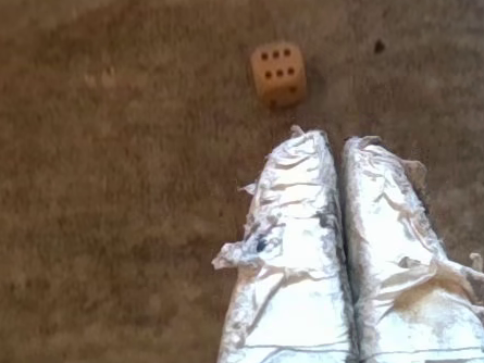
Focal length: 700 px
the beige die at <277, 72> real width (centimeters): 5.5
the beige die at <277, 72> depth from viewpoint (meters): 0.704
